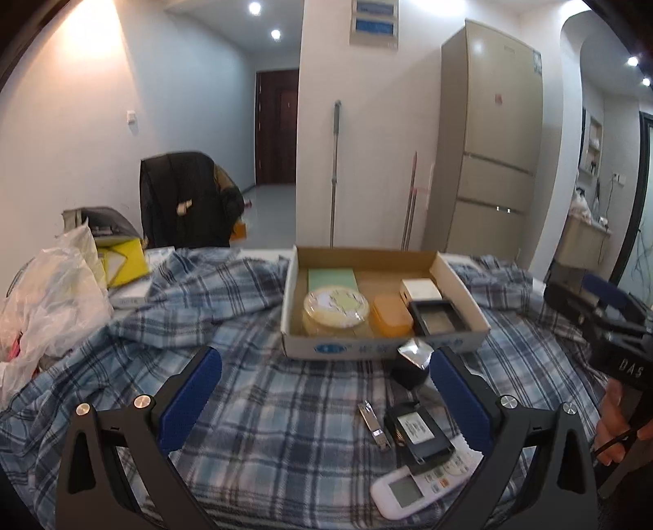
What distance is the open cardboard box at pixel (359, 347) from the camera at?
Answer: 0.242 m
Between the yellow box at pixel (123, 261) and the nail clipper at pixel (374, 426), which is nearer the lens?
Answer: the nail clipper
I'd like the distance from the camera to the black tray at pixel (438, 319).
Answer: 0.312 m
